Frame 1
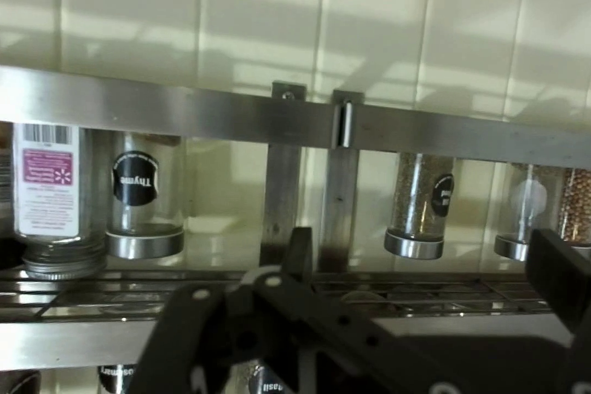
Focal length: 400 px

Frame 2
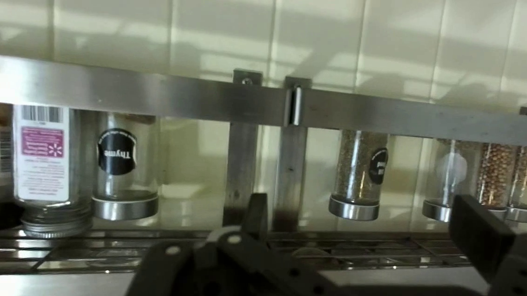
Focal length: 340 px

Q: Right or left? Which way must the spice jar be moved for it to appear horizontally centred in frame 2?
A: left
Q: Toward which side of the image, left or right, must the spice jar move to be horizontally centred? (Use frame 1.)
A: left
